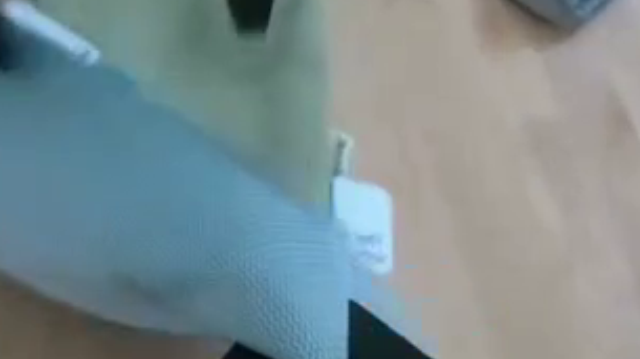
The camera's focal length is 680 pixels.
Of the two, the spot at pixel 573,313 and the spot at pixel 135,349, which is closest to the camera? spot at pixel 135,349
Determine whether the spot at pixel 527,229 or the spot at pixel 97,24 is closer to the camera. spot at pixel 97,24
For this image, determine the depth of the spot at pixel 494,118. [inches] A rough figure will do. 13
